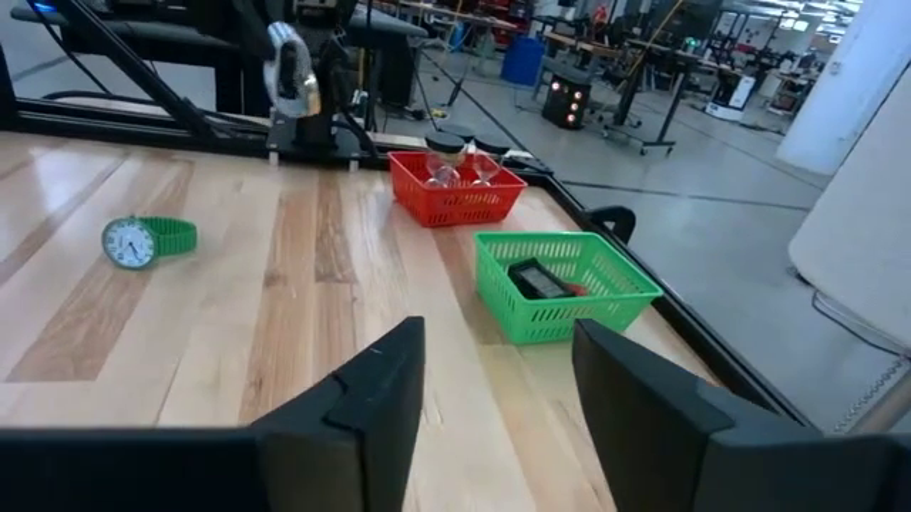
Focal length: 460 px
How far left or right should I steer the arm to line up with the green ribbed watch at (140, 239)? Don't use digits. twenty-seven centimetres to the left
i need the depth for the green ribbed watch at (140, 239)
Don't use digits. thirty-eight centimetres
